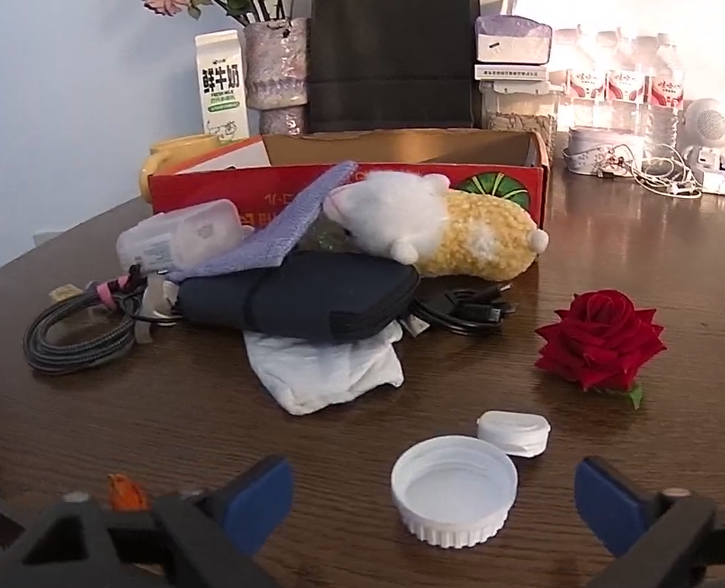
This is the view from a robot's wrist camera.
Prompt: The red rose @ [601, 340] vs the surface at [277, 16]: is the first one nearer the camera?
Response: yes

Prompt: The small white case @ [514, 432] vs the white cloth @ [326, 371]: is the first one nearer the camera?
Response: yes

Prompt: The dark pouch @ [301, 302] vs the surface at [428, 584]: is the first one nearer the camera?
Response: no

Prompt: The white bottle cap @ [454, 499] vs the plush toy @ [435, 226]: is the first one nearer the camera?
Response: yes

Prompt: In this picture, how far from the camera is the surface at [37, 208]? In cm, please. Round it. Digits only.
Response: 128

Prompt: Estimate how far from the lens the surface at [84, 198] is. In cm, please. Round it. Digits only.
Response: 120

